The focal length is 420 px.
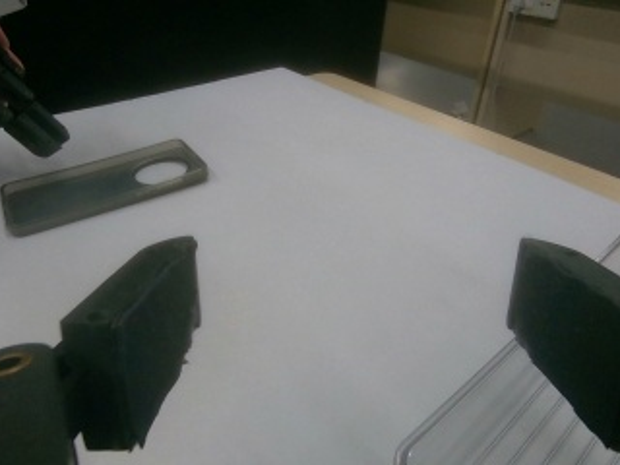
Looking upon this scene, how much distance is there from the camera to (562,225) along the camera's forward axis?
0.346 metres

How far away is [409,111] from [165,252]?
1.835ft

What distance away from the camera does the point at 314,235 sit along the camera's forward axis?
334mm

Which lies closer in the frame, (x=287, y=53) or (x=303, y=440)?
(x=303, y=440)

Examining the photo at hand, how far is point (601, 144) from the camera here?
2.004 meters

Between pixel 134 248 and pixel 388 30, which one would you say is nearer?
pixel 134 248

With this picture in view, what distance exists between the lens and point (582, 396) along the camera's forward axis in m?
0.076

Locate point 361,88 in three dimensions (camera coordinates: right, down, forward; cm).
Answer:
(8.2, -23.0, 66.9)

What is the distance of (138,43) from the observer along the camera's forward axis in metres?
1.096

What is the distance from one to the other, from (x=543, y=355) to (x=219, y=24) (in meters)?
1.296

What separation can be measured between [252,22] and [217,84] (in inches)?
29.68

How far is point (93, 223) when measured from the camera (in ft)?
1.120

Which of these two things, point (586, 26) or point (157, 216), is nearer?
point (157, 216)

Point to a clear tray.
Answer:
(533, 409)

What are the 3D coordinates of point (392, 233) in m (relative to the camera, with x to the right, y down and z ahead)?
(0.066, 0.001, 0.337)

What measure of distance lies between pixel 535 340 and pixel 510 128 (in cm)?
212.2

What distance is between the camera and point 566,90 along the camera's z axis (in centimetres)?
149.3

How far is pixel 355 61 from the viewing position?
1472 millimetres
